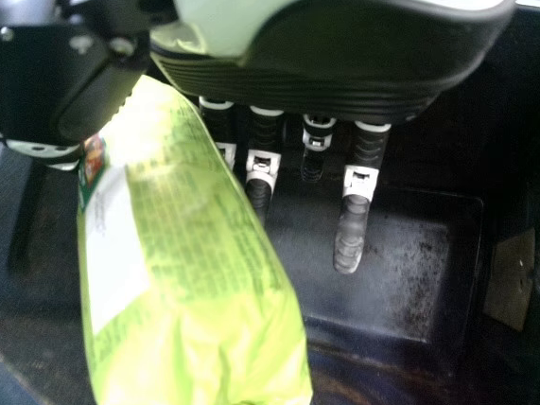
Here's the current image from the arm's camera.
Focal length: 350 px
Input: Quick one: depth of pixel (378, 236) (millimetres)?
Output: 366
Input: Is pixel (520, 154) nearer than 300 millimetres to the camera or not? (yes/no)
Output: Yes
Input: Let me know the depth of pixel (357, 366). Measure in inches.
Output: 12.3
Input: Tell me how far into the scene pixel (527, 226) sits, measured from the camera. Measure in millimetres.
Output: 163
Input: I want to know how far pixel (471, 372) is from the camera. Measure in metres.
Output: 0.232
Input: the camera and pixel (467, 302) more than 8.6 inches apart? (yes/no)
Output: Yes
